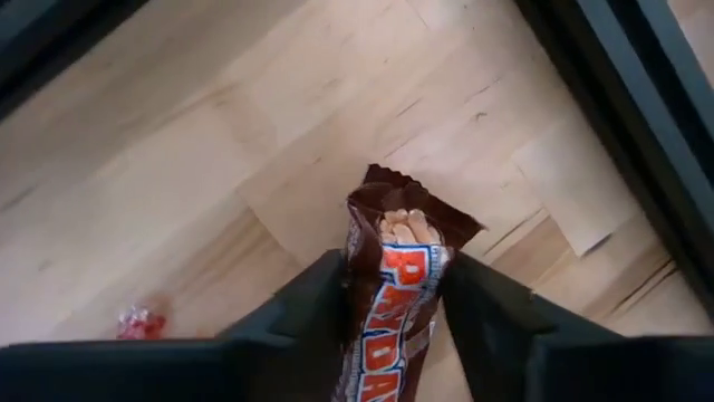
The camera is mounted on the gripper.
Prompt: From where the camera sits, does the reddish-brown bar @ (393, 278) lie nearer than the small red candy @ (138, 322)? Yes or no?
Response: yes

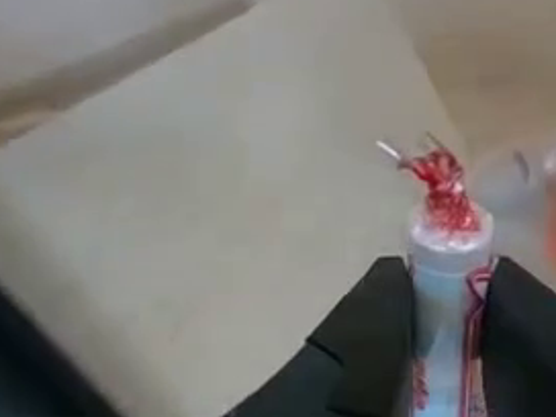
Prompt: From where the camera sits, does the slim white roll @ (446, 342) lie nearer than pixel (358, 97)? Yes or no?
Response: yes

